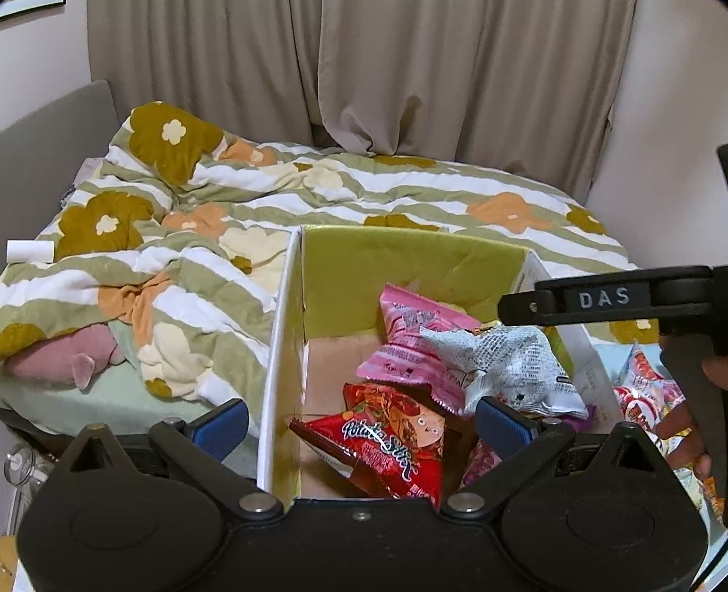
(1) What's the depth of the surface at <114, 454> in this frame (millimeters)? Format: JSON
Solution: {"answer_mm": 65}
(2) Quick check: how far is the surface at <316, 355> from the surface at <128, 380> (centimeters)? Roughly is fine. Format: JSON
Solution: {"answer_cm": 43}
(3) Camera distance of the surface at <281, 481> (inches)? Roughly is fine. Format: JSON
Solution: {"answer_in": 7}
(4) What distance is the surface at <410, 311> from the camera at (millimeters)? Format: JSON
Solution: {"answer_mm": 332}
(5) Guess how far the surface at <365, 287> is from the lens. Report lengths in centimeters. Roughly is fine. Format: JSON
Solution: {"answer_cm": 35}
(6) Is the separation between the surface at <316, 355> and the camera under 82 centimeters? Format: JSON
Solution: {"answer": true}
